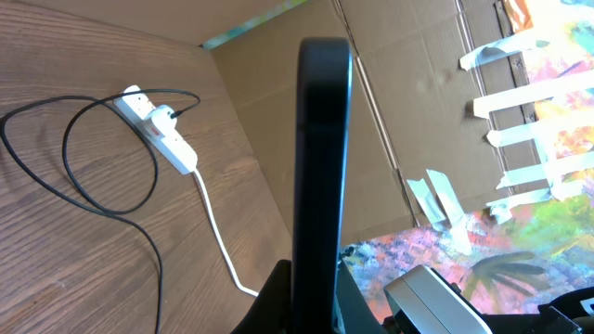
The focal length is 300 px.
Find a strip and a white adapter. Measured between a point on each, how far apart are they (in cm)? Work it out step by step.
Strip: pixel (553, 87), depth ≈ 85.4 cm
White adapter: pixel (151, 120), depth ≈ 55.5 cm
Difference across the image ≈ 101.2 cm
Depth difference = 85.4 − 55.5 = 29.9 cm
Straight-line distance = √(difference across the image² + depth difference²) = √(101.2² + 29.9²) = 105.5 cm
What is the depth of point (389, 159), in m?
0.994
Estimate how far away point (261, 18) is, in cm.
94.8
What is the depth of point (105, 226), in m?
0.452
